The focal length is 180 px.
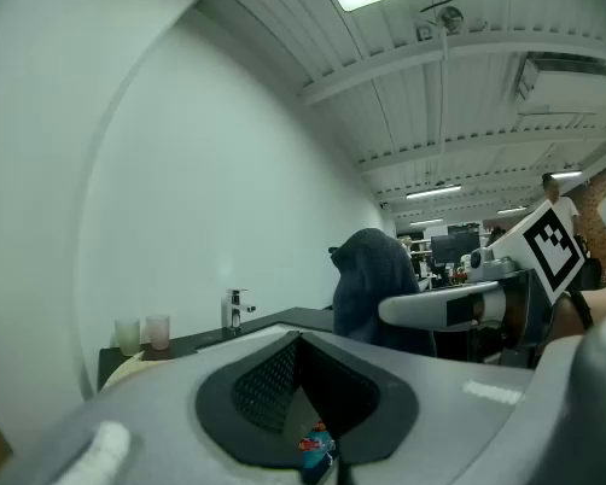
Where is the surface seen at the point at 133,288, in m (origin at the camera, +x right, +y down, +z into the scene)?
(-0.525, 0.144, 0.427)

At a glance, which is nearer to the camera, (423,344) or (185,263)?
(423,344)

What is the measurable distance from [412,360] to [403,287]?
9.7 cm

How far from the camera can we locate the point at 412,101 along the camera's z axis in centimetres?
163.2

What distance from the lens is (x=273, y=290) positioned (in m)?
0.990

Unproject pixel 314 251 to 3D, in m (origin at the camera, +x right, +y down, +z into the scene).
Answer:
(0.092, 0.072, 1.439)

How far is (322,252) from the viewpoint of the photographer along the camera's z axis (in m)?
1.565

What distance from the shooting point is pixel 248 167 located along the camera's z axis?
928 millimetres

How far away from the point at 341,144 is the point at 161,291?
2.815 meters

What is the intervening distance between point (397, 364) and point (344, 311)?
0.321ft

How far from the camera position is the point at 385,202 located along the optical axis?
14.140 feet

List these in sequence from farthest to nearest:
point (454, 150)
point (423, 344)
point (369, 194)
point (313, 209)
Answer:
point (369, 194) → point (454, 150) → point (313, 209) → point (423, 344)

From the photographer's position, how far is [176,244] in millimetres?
577

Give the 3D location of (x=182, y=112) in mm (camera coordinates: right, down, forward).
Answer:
(-513, -569, 601)

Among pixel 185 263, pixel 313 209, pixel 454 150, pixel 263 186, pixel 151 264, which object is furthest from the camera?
pixel 454 150

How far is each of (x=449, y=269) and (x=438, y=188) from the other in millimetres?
1817

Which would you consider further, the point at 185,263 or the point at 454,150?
the point at 454,150

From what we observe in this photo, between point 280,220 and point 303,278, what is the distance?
43.9 cm

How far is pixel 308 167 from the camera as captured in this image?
153.1 cm

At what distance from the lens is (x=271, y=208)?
3.470 ft

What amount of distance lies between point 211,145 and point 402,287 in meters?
0.919

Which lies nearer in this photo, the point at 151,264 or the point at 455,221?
the point at 151,264

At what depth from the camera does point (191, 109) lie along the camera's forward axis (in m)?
0.636
